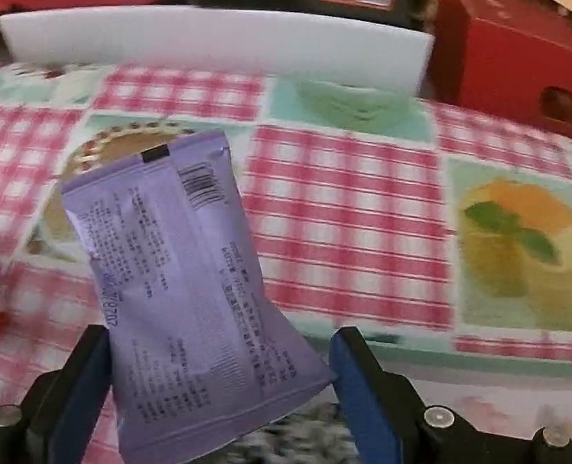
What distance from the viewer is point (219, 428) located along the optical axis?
9.8 cm

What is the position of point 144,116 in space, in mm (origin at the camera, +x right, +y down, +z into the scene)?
(-95, -79, 271)

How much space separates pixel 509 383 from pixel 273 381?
0.475 ft

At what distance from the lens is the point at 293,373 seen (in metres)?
0.10

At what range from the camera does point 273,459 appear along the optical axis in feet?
0.41

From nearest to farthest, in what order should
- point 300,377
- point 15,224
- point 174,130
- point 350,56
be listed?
point 300,377, point 15,224, point 174,130, point 350,56

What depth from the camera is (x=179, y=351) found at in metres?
0.10

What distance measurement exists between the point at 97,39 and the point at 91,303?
25.8cm

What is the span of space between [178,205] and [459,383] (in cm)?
15.0

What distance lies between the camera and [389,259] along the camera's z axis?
22.5cm

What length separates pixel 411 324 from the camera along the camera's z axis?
0.20 meters

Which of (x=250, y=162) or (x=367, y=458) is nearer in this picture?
(x=367, y=458)

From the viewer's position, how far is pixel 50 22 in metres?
0.32

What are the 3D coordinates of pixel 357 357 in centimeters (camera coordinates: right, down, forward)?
(1.7, 2.9, 9.7)

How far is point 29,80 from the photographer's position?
290 mm

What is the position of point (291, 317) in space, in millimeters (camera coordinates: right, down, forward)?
(3, 41, 203)

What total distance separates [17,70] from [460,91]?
0.40 m

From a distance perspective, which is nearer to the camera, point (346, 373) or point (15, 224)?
point (346, 373)

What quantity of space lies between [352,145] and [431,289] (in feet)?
0.34

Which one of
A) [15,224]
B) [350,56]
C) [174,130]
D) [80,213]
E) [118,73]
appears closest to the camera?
[80,213]

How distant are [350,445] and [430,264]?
124mm

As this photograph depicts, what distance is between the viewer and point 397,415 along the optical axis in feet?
0.25
